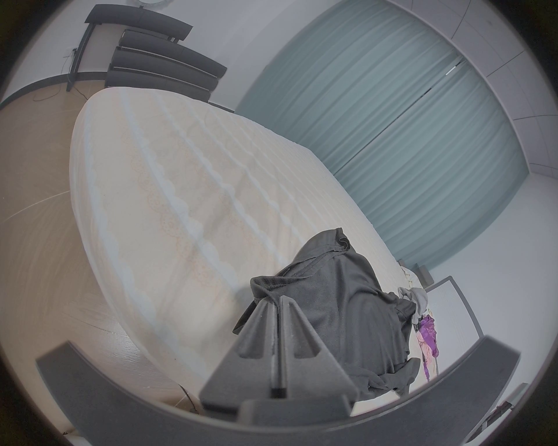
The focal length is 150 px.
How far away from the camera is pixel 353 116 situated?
4.133ft

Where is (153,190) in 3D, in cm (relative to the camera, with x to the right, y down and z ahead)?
(-13.0, -3.4, 12.7)

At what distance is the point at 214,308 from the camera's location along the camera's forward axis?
0.363 feet

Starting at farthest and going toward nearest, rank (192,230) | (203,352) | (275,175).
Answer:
(275,175)
(192,230)
(203,352)

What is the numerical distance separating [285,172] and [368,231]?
0.687m

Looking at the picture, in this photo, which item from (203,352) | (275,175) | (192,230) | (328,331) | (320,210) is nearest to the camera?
(203,352)

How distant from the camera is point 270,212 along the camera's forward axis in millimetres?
241

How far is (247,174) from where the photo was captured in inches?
10.28

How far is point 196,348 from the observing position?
84mm

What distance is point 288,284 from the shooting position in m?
0.167

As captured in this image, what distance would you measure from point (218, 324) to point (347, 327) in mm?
203

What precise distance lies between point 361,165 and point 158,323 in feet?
5.768

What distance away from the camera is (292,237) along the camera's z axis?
9.53 inches

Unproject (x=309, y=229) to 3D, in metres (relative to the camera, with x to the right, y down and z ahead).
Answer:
(0.062, 0.014, 0.298)

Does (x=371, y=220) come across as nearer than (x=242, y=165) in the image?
No

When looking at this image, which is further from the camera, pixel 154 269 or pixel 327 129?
pixel 327 129

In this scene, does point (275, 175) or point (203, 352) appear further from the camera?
point (275, 175)

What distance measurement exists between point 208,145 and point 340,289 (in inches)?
13.37

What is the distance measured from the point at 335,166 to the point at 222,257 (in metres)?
1.662

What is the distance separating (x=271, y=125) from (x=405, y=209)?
1831 mm

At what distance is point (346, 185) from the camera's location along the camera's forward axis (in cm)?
153.0

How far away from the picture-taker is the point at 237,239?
0.169 metres

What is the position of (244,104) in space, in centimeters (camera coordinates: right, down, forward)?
(-46.5, -163.4, 171.6)
